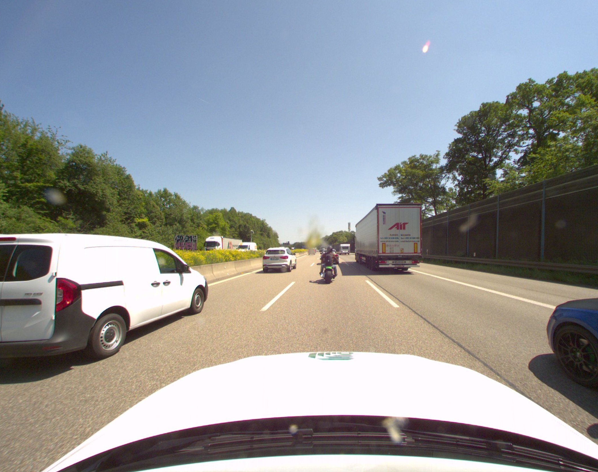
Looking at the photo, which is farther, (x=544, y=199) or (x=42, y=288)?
(x=544, y=199)

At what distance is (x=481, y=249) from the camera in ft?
64.1

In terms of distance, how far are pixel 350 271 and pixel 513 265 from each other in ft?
29.9

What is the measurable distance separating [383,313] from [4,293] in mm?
5821

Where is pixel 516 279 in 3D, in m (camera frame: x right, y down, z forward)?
(9.99, 1.94, 11.65)

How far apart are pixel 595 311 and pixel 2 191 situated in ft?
149

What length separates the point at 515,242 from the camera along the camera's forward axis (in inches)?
621

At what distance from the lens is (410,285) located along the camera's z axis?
1069 centimetres

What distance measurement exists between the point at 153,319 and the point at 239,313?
187cm

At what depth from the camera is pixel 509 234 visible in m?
16.4

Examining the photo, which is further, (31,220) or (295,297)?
(31,220)

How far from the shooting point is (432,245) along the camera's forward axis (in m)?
29.6

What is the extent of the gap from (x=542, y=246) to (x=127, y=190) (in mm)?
61531

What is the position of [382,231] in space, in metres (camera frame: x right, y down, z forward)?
(4.72, -0.24, 15.15)

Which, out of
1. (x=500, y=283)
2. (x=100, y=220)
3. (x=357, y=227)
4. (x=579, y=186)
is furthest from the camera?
(x=100, y=220)

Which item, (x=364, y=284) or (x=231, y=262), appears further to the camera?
(x=231, y=262)

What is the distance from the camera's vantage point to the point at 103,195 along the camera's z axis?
42446 mm

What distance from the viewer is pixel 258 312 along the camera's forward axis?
670 cm

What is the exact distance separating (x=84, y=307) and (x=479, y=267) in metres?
19.4

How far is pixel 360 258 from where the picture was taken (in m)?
26.5

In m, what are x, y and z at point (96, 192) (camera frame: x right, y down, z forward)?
(-27.46, -5.72, 41.59)

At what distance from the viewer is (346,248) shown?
64992 millimetres

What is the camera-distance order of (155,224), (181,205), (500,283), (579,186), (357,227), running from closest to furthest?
(500,283) → (579,186) → (357,227) → (155,224) → (181,205)
